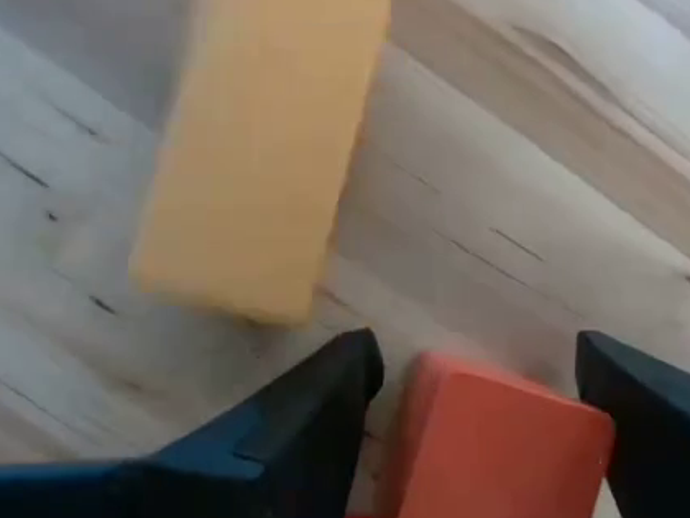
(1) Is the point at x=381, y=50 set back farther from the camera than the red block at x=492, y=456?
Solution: Yes
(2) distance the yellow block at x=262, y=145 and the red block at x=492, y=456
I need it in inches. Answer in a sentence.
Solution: Going straight from the yellow block at x=262, y=145 to the red block at x=492, y=456 covers 2.4 inches.
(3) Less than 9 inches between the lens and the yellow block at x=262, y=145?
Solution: Yes
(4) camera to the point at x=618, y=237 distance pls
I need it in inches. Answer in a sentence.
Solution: The distance from the camera to the point at x=618, y=237 is 4.2 inches.
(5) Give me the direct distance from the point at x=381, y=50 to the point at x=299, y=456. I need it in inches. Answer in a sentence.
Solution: As the crow flies, the point at x=381, y=50 to the point at x=299, y=456 is 3.1 inches.
